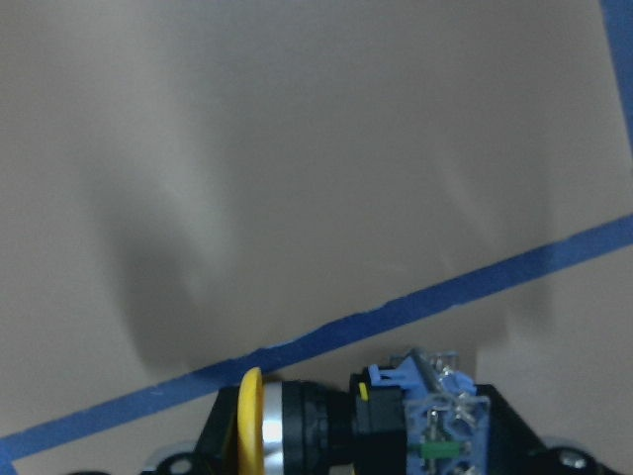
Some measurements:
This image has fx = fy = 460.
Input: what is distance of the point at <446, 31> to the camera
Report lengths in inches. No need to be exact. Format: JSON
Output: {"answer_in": 5}
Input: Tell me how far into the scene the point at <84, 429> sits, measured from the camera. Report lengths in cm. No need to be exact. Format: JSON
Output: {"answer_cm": 16}
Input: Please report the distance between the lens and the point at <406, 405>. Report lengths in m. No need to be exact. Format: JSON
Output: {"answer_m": 0.13}
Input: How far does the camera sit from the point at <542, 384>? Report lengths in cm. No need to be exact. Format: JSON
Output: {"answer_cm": 16}
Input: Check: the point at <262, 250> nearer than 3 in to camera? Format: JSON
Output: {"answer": false}
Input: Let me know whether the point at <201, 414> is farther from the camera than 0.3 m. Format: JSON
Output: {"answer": false}
